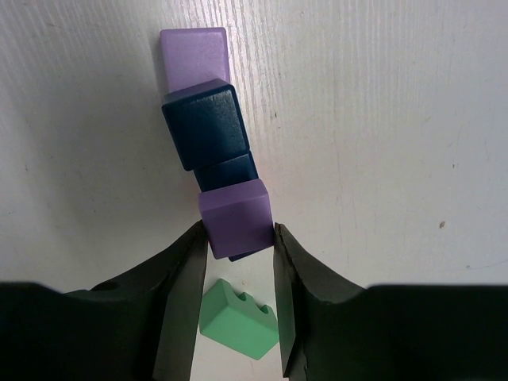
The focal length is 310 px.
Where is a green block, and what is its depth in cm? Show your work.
Position in the image: (232, 319)
Edge pixels: (225, 344), (252, 298)
Span in pixels = √((252 − 225)² + (344 − 298)²) = 53 px
Actual span ≈ 3.8 cm
Depth = focal length × actual span ÷ span in pixels = 310 × 3.8 ÷ 53 = 22.2 cm
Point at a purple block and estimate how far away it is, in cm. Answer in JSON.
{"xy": [235, 210], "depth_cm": 13.6}
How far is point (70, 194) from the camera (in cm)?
18.1
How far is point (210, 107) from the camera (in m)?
0.124
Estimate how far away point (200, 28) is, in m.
0.139
